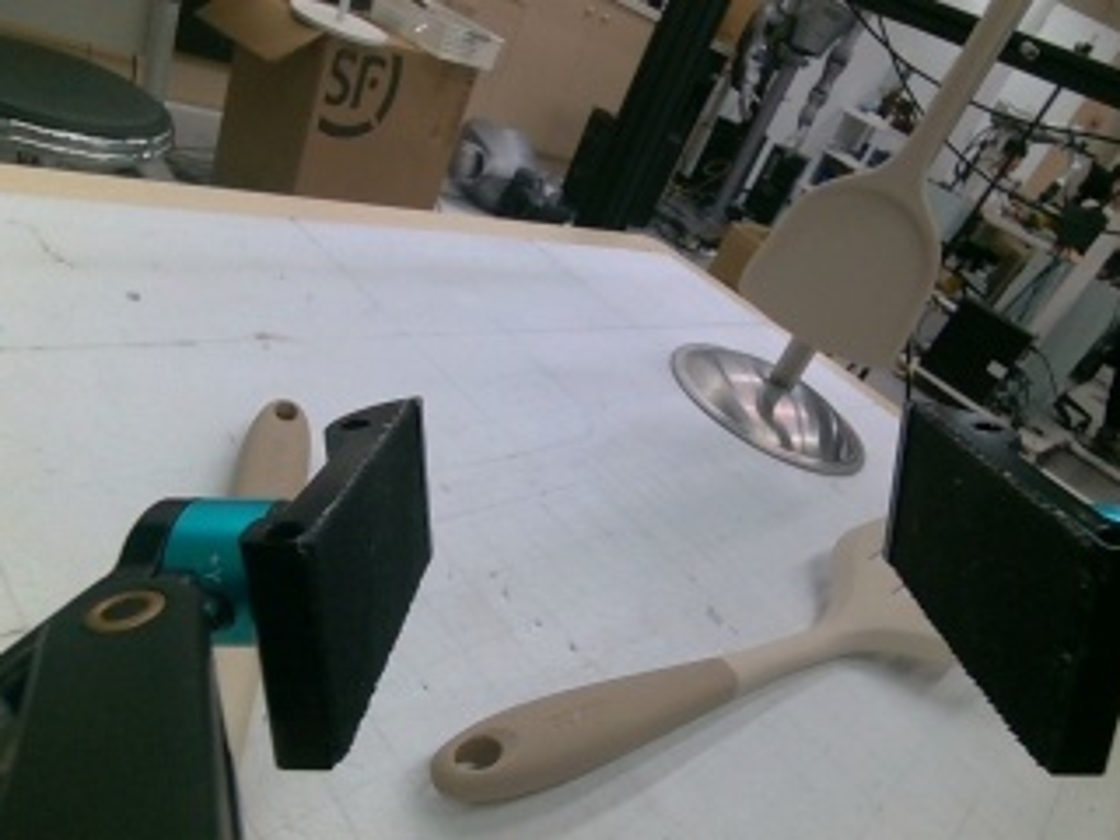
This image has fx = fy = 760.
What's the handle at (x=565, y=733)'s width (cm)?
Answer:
2.1 cm
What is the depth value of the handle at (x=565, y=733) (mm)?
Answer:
208 mm
